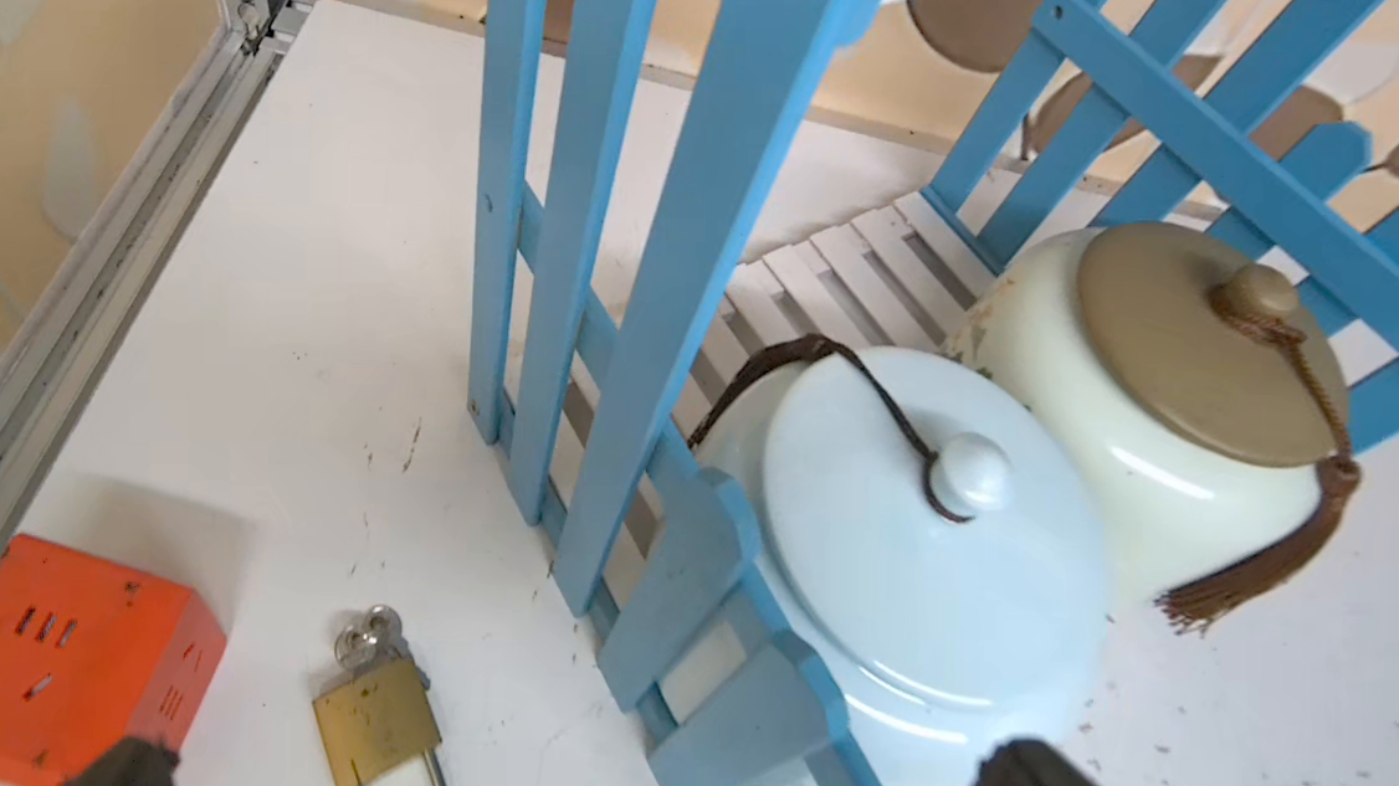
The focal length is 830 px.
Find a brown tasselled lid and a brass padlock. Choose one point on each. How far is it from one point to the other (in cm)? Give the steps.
Brown tasselled lid: pixel (1203, 378), depth ≈ 28.4 cm
Brass padlock: pixel (375, 713), depth ≈ 28.7 cm
Offset in the image plane ≈ 30.3 cm
Depth offset = 28.7 − 28.4 = 0.3 cm
Straight-line distance = √(offset in the image plane² + depth offset²) = √(30.3² + 0.3²) = 30.3 cm
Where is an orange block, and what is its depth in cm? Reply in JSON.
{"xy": [77, 662], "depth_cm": 23.9}
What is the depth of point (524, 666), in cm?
31.5
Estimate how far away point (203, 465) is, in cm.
33.7
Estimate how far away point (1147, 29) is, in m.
0.354
